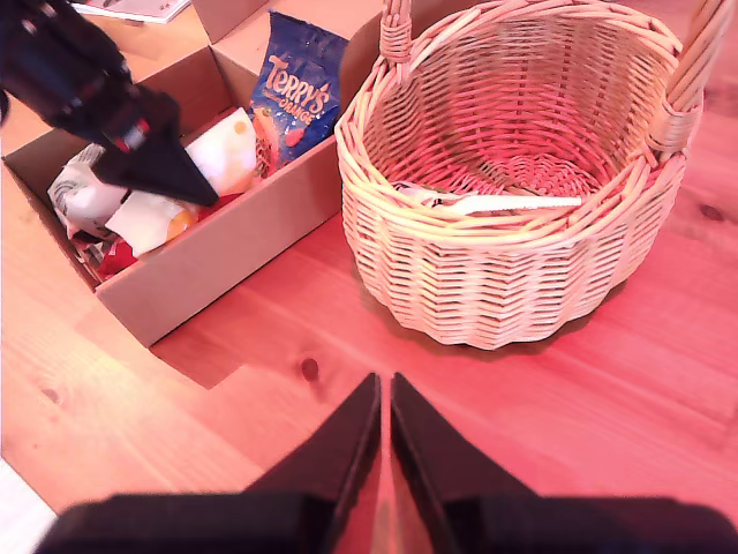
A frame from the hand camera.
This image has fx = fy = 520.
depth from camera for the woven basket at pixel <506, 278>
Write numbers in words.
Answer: Ten inches
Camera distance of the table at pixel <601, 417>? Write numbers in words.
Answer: Twelve inches
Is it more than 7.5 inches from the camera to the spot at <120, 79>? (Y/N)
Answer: Y
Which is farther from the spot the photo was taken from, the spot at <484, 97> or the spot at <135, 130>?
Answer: The spot at <484, 97>
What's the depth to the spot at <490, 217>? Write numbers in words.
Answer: Nine inches
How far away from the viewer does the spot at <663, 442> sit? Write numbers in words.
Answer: Eleven inches
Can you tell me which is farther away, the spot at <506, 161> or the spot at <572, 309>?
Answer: The spot at <506, 161>
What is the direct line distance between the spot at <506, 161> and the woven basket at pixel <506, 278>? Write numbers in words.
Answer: Seven inches
